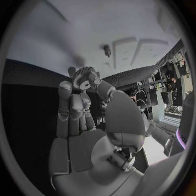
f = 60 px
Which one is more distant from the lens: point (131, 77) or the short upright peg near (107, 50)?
point (131, 77)
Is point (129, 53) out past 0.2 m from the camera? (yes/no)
No.
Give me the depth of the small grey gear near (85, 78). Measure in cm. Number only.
11.3
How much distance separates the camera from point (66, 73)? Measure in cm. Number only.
14.8
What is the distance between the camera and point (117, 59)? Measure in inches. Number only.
5.3
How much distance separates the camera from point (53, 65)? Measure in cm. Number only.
9.9
